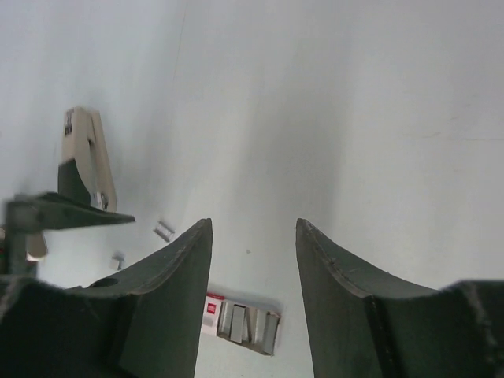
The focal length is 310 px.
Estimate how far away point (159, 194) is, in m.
0.372
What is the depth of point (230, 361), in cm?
31.8
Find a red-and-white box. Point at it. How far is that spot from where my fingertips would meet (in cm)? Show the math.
Where the fingertips would meet: pixel (253, 226), depth ≈ 14.9 cm
Red-and-white box: pixel (214, 301), depth ≈ 31.8 cm
Forward = object depth − fingertip depth = 31.8 − 14.9 = 16.9 cm
Right of the fingertips ≈ -4.1 cm
Down from the fingertips ≈ 9.7 cm
Distance = √(forward² + right² + down²) = √(16.9² + (-4.1)² + 9.7²) = 19.9 cm
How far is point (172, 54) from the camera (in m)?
0.390
